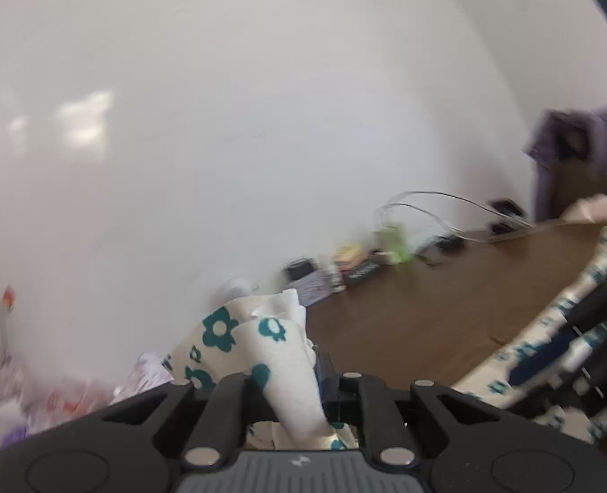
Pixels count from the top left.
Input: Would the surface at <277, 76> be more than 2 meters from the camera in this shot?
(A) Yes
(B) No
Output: (B)
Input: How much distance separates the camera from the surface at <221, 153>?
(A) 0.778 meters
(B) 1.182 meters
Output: (A)
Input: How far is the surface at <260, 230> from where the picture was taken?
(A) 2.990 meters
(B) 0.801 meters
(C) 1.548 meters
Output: (B)
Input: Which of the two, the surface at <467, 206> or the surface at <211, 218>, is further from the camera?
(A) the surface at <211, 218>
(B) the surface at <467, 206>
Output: (B)
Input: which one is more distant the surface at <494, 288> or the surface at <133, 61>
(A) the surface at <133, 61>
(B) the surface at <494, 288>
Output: (A)
